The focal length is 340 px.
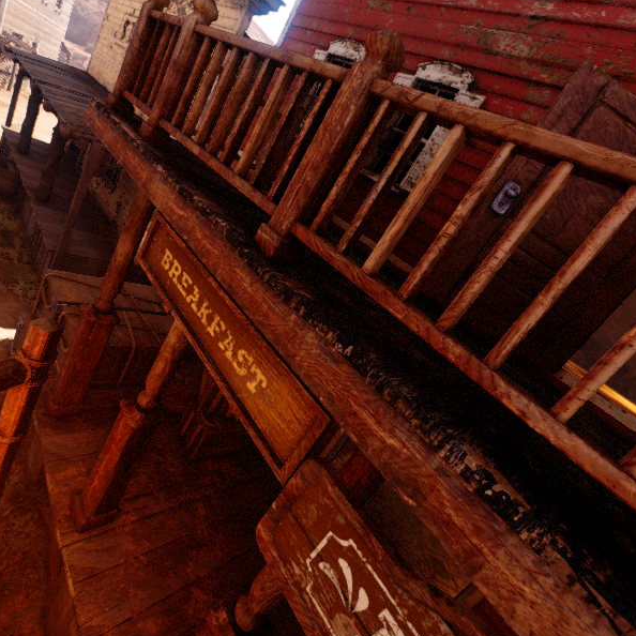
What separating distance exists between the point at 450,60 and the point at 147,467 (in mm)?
6878

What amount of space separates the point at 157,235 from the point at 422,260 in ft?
6.18

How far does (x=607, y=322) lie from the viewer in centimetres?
1245

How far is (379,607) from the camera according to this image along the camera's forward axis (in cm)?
112

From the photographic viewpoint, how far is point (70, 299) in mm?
5549

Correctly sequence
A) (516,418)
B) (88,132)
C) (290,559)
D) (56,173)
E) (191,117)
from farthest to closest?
(56,173) → (88,132) → (191,117) → (516,418) → (290,559)

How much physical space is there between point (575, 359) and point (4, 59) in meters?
35.9

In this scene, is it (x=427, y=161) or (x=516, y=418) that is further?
(x=427, y=161)

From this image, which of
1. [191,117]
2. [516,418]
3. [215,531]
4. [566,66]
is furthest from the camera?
[215,531]

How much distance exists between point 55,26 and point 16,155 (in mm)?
23264

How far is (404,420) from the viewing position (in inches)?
44.2

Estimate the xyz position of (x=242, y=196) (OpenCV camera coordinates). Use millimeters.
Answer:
(-661, -1065, 3004)

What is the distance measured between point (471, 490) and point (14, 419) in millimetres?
3457

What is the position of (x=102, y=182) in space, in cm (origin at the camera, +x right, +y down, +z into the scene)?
(-727, -457, 1162)

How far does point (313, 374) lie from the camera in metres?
1.36

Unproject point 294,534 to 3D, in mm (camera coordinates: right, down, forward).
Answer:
(-91, 856, 1360)

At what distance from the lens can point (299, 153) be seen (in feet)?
5.91

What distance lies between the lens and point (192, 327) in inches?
79.4

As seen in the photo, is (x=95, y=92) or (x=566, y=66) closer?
(x=566, y=66)

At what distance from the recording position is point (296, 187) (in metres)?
1.70

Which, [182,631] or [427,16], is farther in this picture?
[427,16]

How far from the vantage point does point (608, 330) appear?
12.4 metres

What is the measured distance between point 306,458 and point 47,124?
27.9 metres
